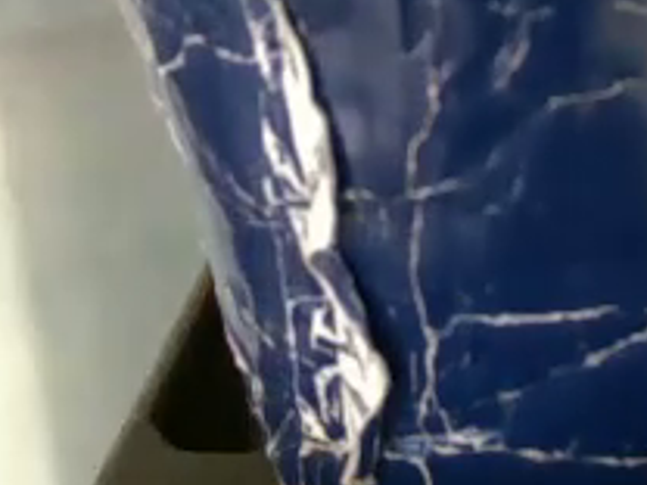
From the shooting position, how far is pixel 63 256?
32.1 cm

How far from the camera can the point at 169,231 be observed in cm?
32.3

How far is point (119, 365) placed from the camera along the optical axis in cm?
29.0

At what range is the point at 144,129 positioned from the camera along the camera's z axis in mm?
358
